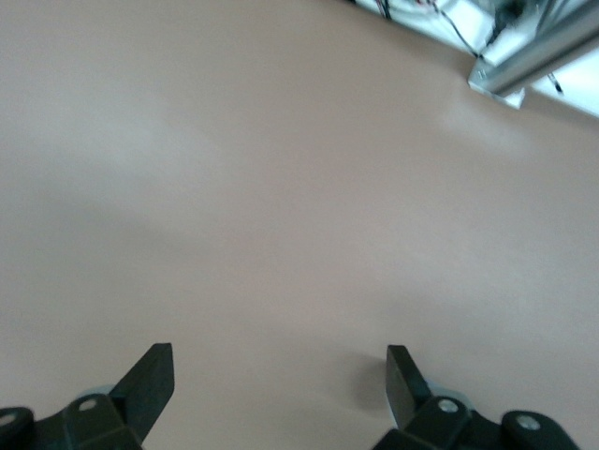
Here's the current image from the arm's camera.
estimated depth of the spot at (154,319): 49 cm
depth at the spot at (143,339): 49 cm
distance from camera to the spot at (260,127): 50 cm
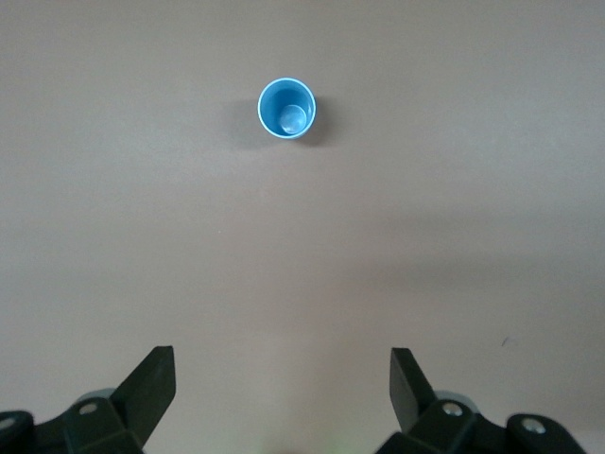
estimated depth of the spot at (544,170): 59 cm
depth at the spot at (267,16): 57 cm
distance from camera to the spot at (81,210): 62 cm
